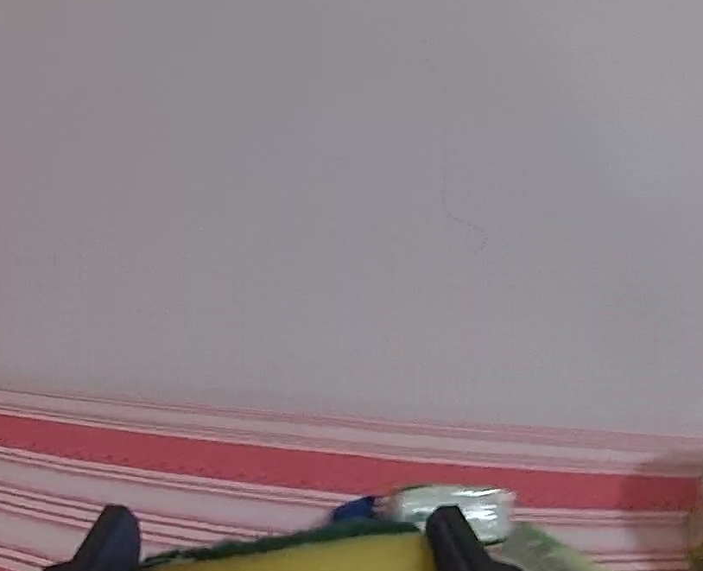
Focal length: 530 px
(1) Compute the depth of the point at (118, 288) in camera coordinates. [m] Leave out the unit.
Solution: 0.416
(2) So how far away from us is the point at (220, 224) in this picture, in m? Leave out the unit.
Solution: 0.405
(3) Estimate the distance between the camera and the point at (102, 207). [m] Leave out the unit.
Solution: 0.401
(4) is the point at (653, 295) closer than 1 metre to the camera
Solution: yes
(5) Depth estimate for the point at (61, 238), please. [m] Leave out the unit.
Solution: 0.406
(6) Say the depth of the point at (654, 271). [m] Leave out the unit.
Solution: 0.409
